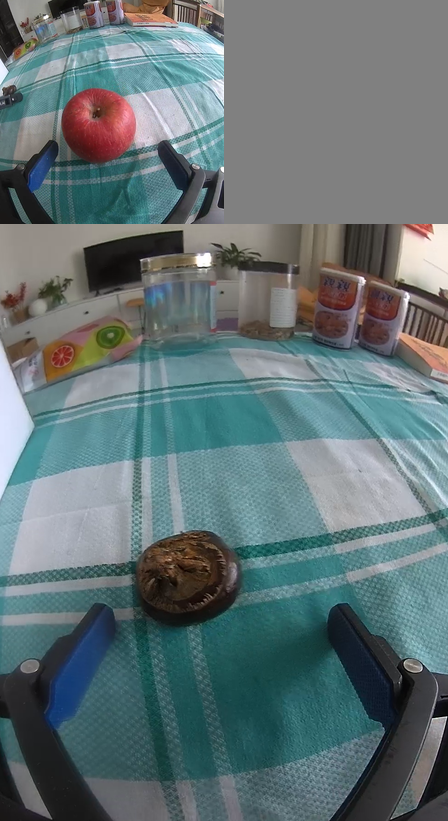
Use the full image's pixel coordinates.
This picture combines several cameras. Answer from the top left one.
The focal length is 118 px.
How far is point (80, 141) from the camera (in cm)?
7.9
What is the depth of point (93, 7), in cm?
31.8
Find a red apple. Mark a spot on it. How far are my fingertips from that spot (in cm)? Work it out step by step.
Where the fingertips would meet: pixel (108, 139), depth ~ 12.9 cm
Red apple: pixel (98, 127), depth ~ 8.0 cm
Forward = object depth - fingertip depth = 8.0 - 12.9 = -4.9 cm
Right of the fingertips ~ -0.7 cm
Down from the fingertips ~ -2.3 cm
Total distance = sqrt(forward**2 + right**2 + down**2) = sqrt((-4.9)**2 + (-0.7)**2 + (-2.3)**2) = 5.5 cm
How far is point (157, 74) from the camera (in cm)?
18.0
